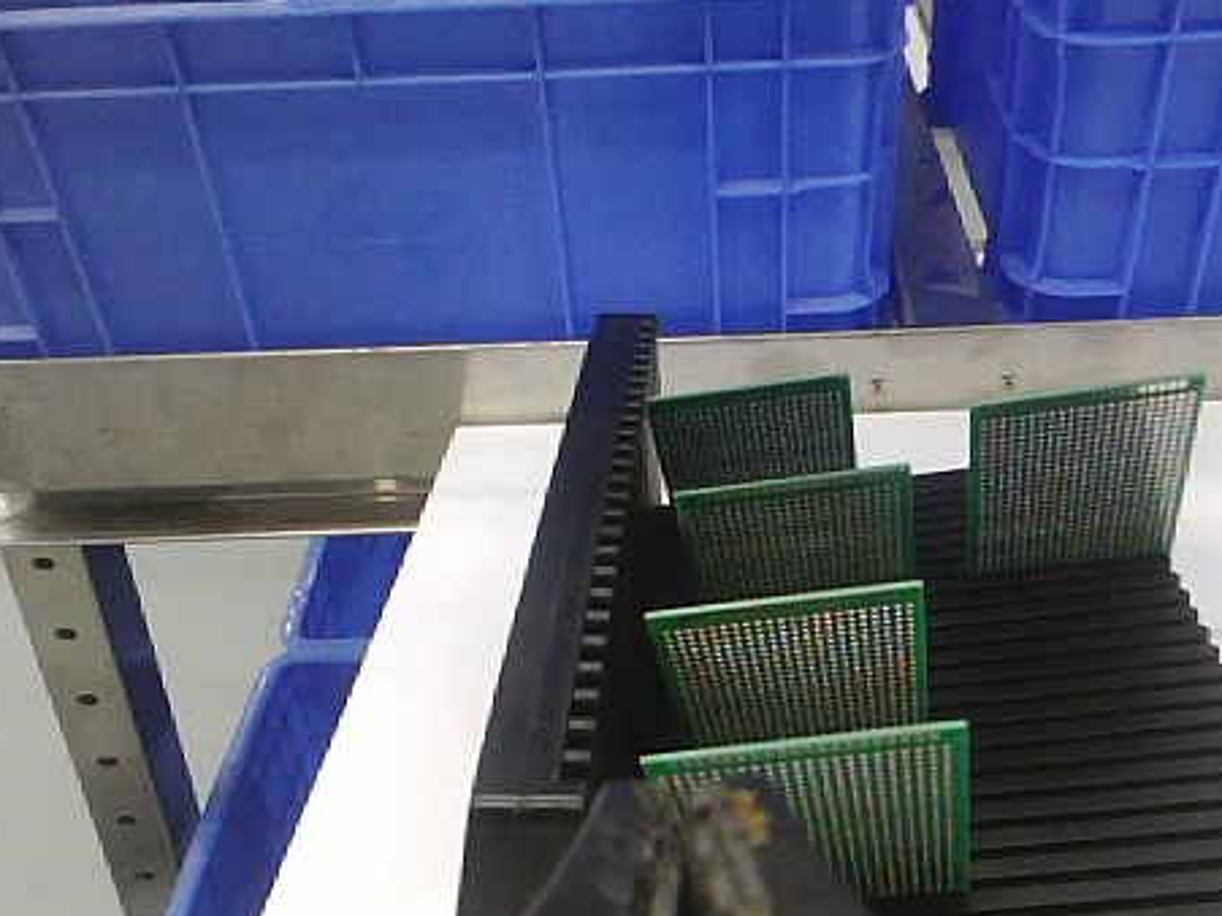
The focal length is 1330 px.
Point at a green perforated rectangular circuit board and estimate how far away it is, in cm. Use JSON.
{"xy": [819, 662], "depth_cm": 30.0}
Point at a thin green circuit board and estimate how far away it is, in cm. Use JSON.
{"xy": [819, 529], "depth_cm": 34.8}
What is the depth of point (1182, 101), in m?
0.515
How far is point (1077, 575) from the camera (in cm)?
39.8
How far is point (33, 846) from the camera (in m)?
1.451
